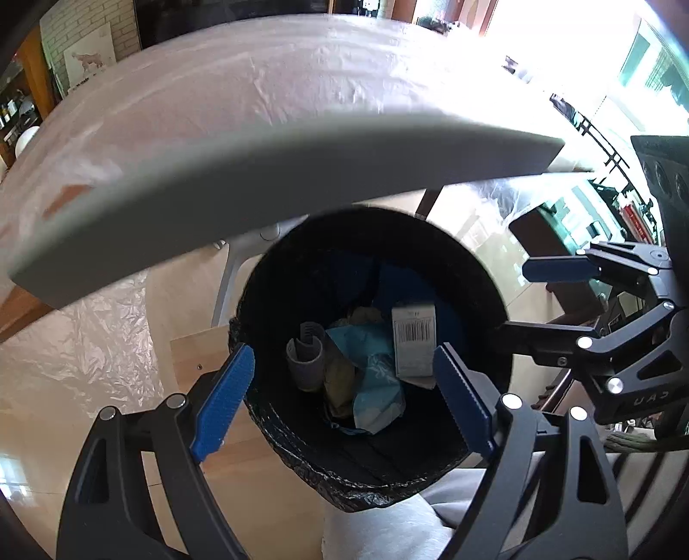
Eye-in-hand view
Okay, how far behind the barcode located at (414, 335) does the light wooden board located at (203, 358) sit? -> That's about 11.2 cm.
From the camera, how far is the table located at (267, 171)? -> That's 6.5 cm.
I'm checking: the surface at (316, 258) further than 30 cm from the camera? (Y/N) -> N.
The round trash bin located at (482, 276) or the surface at (416, 468): which one is nearer the camera? -> the surface at (416, 468)
From the camera's point of view, is the crumpled light blue wrapper located at (375, 379) or the black plastic liner located at (357, 486) farther away? -> The crumpled light blue wrapper, by depth.
